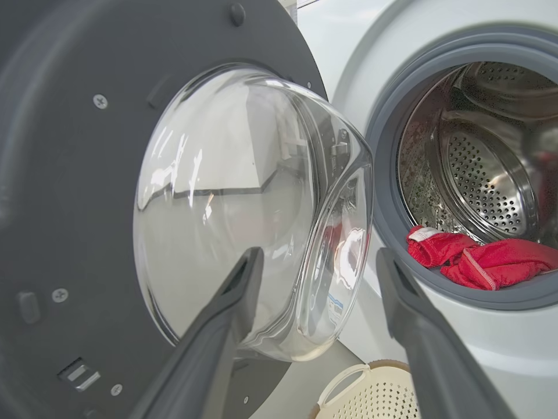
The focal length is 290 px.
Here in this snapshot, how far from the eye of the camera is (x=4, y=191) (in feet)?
0.443

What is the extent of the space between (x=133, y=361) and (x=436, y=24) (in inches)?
16.58

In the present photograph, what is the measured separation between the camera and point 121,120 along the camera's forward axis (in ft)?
0.562

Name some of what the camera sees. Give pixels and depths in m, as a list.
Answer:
- clothes (485,262): 0.383 m

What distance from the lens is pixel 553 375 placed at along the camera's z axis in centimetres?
28.2

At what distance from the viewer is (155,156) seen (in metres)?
0.190

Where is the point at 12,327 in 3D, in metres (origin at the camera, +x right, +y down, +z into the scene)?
(-0.125, 0.056, 0.141)

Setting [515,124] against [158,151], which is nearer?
[158,151]

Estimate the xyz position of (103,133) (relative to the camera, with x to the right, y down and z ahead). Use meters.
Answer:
(-0.096, -0.042, 0.165)

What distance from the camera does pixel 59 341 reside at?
6.25 inches

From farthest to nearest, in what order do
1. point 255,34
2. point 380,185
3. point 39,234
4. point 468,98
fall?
point 468,98, point 380,185, point 255,34, point 39,234

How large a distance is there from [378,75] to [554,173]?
43.8 centimetres

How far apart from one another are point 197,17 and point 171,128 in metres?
0.082

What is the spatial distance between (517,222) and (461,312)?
343 mm

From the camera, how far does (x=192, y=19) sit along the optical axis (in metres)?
0.198

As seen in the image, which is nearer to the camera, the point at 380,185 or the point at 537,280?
the point at 537,280

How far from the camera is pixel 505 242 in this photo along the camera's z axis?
15.16 inches

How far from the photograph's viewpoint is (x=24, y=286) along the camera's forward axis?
0.145m
